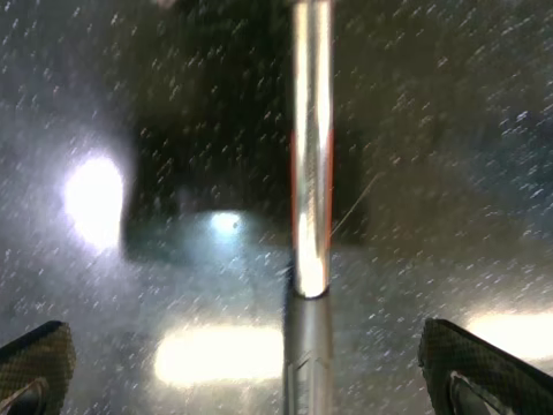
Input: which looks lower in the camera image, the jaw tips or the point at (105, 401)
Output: The point at (105, 401)
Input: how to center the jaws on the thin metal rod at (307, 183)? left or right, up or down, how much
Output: Right by 1.7 cm, then up by 2.9 cm
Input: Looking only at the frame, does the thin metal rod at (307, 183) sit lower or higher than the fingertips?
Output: Higher
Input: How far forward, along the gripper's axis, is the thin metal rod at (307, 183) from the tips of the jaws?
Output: 2.8 cm
